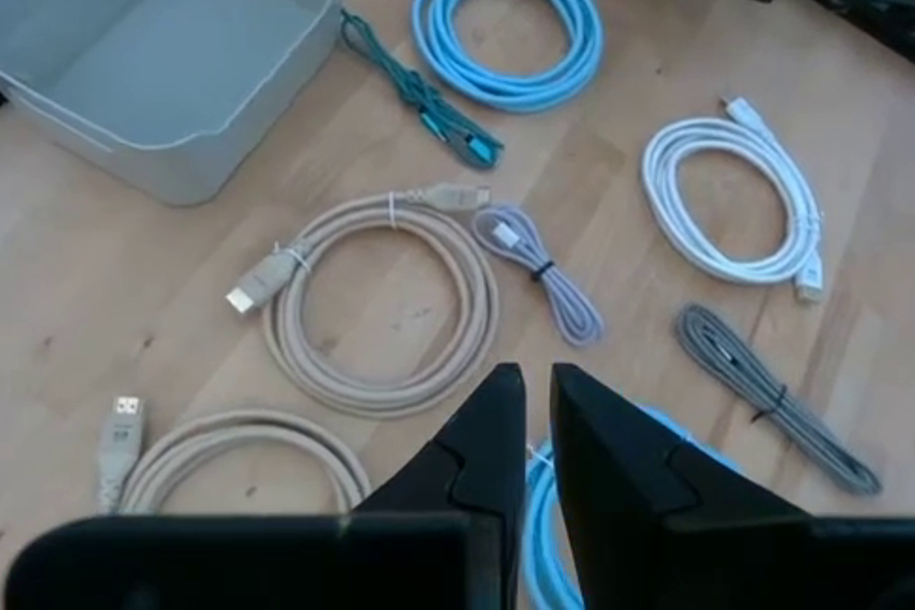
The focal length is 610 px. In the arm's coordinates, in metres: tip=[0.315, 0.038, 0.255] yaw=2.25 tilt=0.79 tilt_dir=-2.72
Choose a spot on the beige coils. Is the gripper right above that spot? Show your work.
Beige coils: at (379, 300)
Spot straight below the gripper: (378, 490)
Gap right in the image ≈ -0.008 m
Gap up in the image ≈ 0.113 m
Image right, in the arm's axes = (cos(yaw), sin(yaw)) = (cos(2.25), sin(2.25)) = (-0.628, 0.778)
Image up, in the arm's axes = (-sin(yaw), cos(yaw)) = (-0.778, -0.628)
Move = gap right × image right + gap up × image up = -0.008 × (-0.628, 0.778) + 0.113 × (-0.778, -0.628) = (-0.083, -0.077) m
New position = tip + move = (0.315, 0.038) + (-0.083, -0.077) = (0.232, -0.039) m
Length of the move = √((-0.083)² + (-0.077)²) = 0.113 m
Lined up (within 0.02 m)? 0.113 ≥ 0.02, so no
